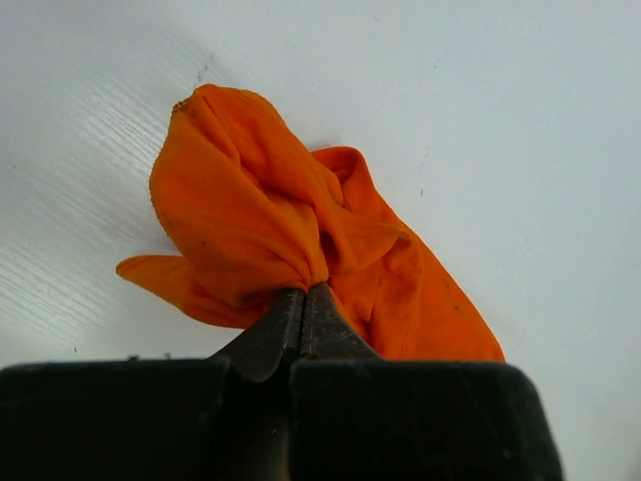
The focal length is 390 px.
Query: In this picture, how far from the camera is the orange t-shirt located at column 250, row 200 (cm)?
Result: 14.8cm
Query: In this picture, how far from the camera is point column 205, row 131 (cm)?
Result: 15.8cm
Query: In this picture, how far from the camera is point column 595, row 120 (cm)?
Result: 37.8cm
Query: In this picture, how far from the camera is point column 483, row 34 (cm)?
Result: 32.3cm
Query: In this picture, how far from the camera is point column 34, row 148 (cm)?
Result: 21.9cm
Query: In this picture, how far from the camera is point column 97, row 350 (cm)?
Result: 23.7cm
